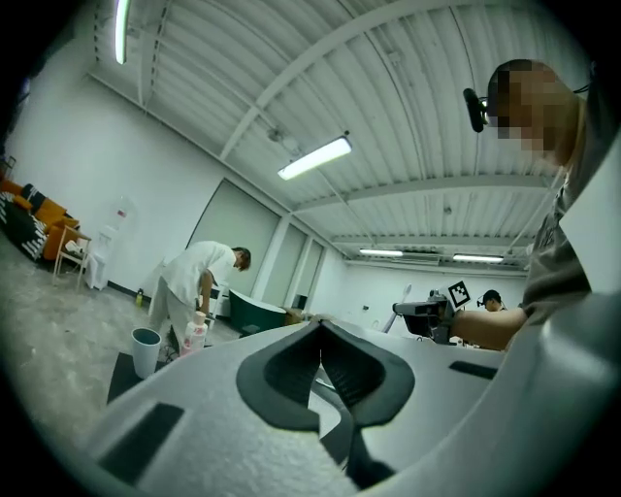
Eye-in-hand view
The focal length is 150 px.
Give a pixel on the pink bottle, and its distance along the optical axis in m.
193,334, 0.29 metres

